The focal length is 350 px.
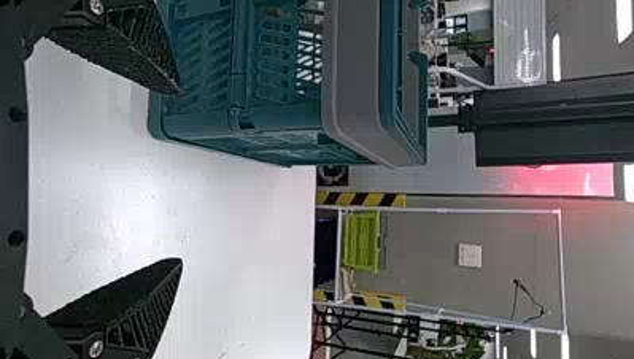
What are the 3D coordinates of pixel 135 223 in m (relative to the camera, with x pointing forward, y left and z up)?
(0.334, 0.176, -0.043)

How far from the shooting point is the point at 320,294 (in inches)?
85.83

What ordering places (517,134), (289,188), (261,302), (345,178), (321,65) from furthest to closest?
(345,178), (517,134), (289,188), (261,302), (321,65)

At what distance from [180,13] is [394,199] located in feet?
6.622

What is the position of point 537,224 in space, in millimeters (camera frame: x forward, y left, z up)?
(1913, -1230, -253)

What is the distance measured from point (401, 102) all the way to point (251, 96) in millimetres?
306

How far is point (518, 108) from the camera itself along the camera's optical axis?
4.331 feet

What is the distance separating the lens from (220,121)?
1.040 feet

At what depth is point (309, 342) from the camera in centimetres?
73.8

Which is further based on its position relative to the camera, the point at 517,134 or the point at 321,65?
the point at 517,134

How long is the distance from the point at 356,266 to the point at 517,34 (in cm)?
137.6

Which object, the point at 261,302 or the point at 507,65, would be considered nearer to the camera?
the point at 261,302

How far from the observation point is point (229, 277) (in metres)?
0.475

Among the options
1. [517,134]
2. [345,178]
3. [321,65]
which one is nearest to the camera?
[321,65]

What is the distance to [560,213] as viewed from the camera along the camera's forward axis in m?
1.753

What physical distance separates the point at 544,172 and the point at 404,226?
0.848 m

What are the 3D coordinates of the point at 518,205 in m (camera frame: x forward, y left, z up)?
(1.977, -1.161, -0.151)

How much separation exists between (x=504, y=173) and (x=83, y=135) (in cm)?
217.4

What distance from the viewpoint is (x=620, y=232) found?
1.773m

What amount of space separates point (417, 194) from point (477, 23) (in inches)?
282.96

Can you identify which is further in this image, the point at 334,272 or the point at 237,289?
the point at 334,272

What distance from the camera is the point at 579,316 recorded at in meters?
1.810

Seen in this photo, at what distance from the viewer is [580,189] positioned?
1.873 m
